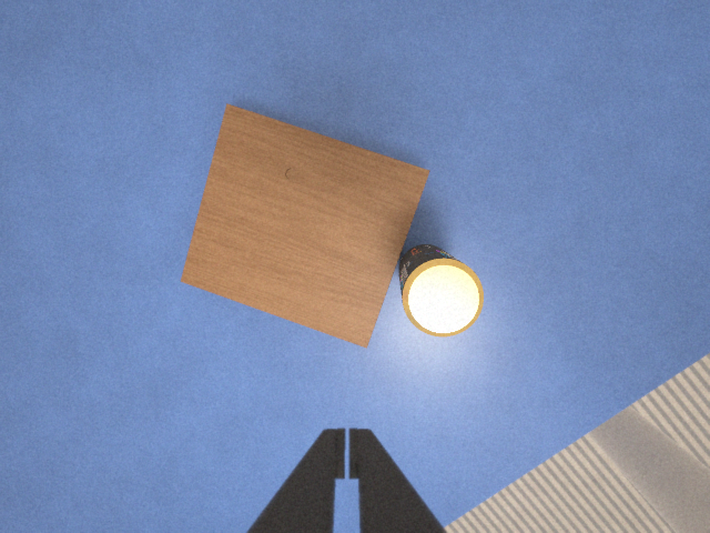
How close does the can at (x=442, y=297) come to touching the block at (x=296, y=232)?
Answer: approx. 0.4 cm
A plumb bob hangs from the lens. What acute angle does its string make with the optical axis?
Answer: approx. 9°
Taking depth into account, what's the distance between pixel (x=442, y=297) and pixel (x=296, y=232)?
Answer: approx. 15.7 cm
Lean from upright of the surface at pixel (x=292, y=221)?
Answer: approx. 90°
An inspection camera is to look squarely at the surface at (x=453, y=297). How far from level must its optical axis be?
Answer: approx. 90°
